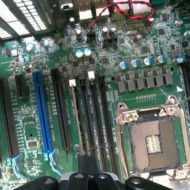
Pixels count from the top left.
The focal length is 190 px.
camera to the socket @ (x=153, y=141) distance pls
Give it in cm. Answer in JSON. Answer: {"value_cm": 22.0}
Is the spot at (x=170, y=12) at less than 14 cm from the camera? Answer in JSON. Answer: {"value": false}
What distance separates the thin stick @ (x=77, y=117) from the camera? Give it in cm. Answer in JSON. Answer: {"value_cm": 20.1}
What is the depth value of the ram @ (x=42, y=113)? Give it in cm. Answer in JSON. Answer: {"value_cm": 20.2}
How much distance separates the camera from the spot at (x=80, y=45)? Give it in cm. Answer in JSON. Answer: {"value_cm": 21.4}
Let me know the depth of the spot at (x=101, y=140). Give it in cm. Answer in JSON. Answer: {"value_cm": 21.2}
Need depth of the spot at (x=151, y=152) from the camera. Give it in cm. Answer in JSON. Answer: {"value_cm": 22.0}
